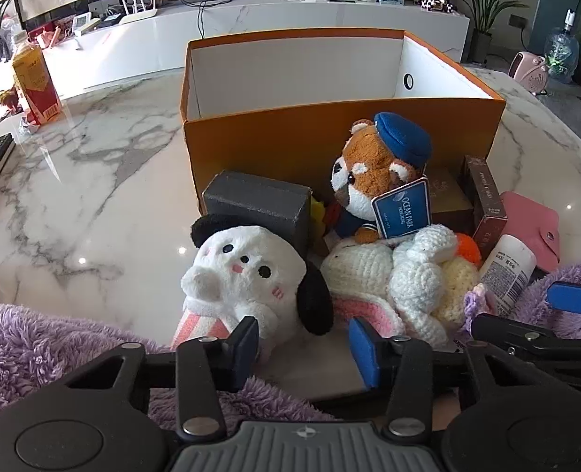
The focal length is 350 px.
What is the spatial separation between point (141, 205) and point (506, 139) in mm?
507

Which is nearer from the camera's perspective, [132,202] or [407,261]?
[407,261]

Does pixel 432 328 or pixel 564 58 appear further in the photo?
pixel 564 58

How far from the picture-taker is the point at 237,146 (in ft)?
0.853

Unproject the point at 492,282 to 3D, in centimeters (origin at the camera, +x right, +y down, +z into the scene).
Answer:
(16.3, 3.7, 24.8)

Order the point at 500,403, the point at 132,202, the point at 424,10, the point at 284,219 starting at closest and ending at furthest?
the point at 500,403
the point at 284,219
the point at 132,202
the point at 424,10

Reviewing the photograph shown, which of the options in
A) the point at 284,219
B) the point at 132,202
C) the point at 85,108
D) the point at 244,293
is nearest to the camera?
the point at 244,293

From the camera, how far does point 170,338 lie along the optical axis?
252 mm

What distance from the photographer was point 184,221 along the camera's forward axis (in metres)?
0.332

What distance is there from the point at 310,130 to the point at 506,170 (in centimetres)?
29.6

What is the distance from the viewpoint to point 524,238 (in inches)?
11.31

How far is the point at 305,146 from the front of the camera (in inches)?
10.70

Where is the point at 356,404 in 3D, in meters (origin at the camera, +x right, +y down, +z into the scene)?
(0.046, 0.119, 0.224)

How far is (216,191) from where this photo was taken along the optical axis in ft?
0.820

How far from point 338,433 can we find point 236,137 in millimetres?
231

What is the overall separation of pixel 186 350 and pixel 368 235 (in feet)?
0.613

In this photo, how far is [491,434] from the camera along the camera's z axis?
1.97 inches

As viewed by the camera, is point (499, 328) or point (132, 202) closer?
point (499, 328)

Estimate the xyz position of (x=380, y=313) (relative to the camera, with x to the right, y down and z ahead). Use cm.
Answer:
(5.8, 5.0, 21.8)

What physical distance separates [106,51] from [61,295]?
171.5 centimetres

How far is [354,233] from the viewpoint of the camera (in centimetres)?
26.8

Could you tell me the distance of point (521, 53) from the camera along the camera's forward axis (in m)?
1.456

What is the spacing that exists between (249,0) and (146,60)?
61.4 centimetres
